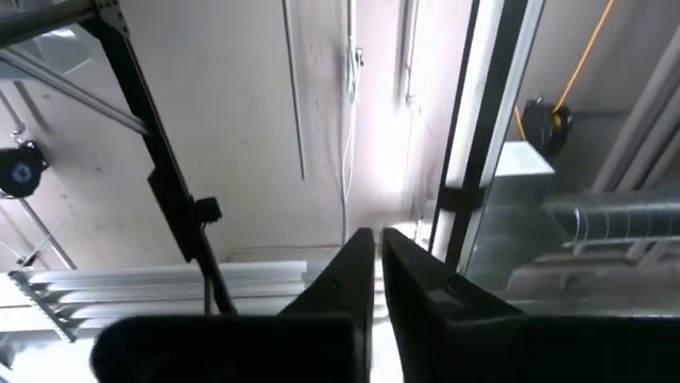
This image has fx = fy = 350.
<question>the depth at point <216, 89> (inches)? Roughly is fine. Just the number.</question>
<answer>67</answer>
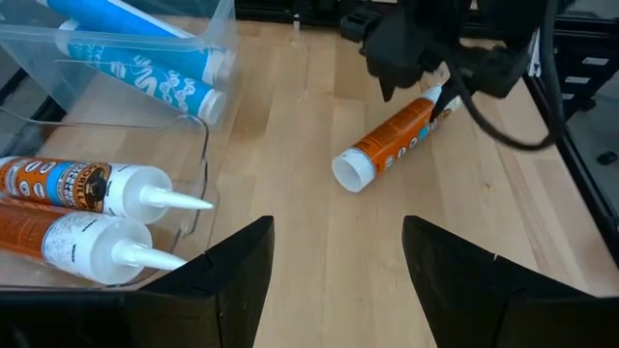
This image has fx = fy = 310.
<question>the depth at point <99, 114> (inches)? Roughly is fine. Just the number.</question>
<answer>18</answer>
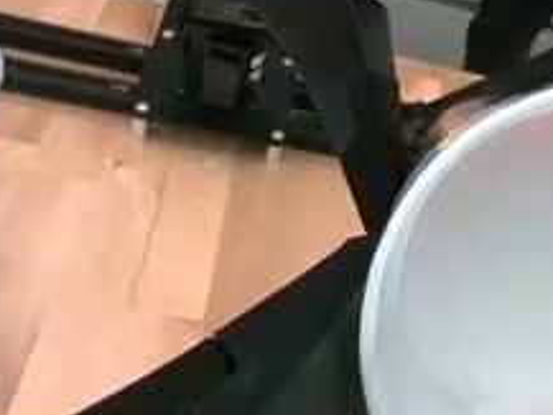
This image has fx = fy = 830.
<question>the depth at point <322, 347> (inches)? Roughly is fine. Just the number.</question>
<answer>3</answer>
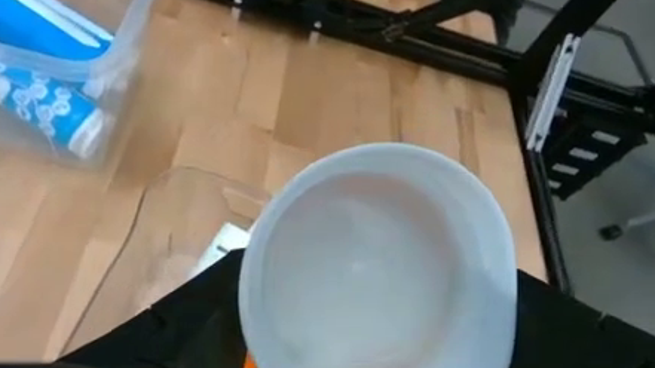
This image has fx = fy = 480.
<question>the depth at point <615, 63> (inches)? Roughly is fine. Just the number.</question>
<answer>109</answer>
